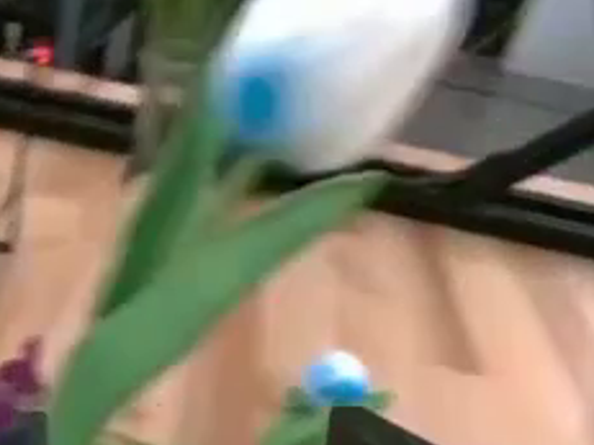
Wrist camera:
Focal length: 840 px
Depth difference? point [63, 63] vs. point [474, 412]. 151.8 cm
Which is the far one, point [199, 379] or point [443, 158]? point [443, 158]
Estimate the true distance between point [541, 281] and point [474, 412]. 20.6 cm
Estimate how far from the lens point [541, 281] is. 64.6 cm
Point [47, 42] — depth? 233.4 cm
At what distance from the camera does point [420, 16] appear? 15.9 cm
